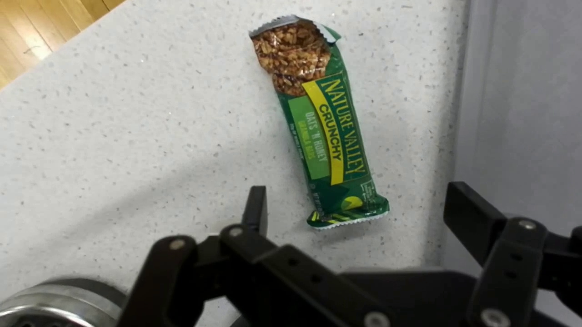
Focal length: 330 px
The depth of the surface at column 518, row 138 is 22 centimetres.
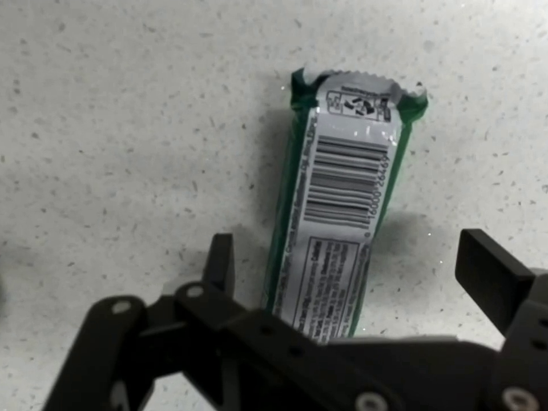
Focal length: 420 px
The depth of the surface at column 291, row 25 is 15 centimetres.
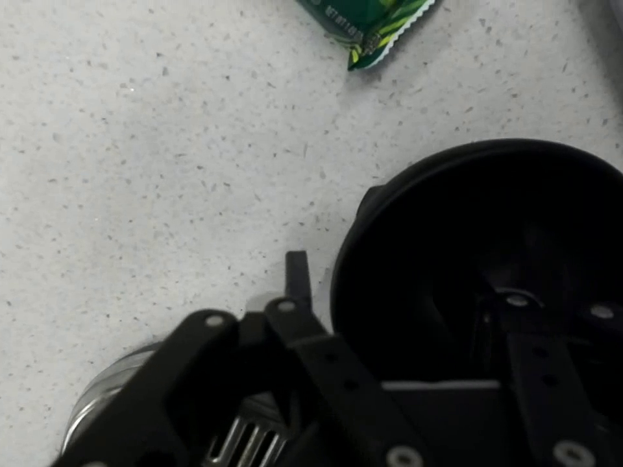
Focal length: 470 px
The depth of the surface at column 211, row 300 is 25 centimetres.
